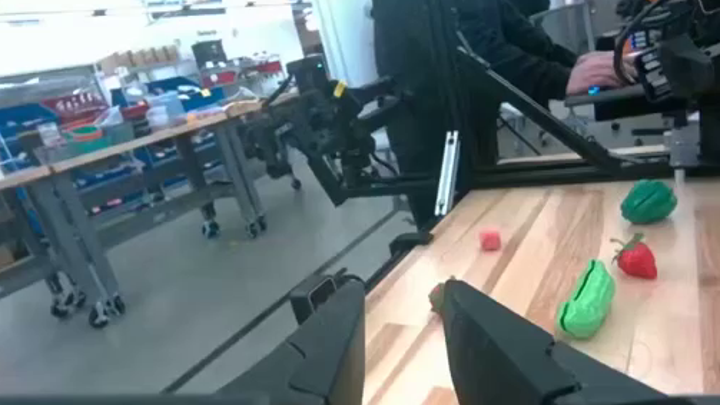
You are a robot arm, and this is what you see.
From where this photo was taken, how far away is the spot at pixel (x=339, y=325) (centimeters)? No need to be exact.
8 cm.

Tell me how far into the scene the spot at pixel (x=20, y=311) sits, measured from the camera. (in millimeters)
3330 mm.

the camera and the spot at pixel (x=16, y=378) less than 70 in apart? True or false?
False.

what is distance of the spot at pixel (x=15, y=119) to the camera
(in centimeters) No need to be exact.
323 cm.

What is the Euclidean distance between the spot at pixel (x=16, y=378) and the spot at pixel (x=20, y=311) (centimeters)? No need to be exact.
121 cm.

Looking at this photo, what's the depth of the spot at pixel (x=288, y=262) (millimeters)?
2999 mm.

